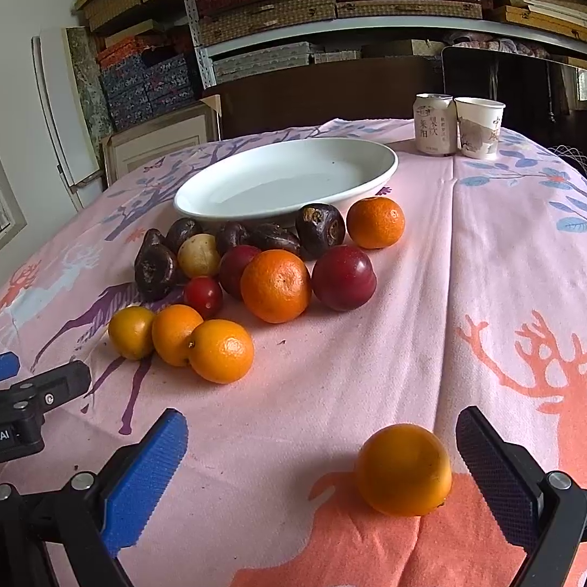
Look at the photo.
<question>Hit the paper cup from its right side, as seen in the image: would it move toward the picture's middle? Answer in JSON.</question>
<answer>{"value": "yes"}</answer>
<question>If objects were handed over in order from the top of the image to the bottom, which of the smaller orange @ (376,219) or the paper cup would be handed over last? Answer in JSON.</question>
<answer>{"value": "the smaller orange"}</answer>
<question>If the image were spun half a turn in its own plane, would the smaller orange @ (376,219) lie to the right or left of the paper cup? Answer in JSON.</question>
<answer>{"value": "right"}</answer>
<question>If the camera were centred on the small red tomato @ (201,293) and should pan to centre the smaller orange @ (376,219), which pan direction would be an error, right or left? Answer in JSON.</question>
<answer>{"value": "left"}</answer>
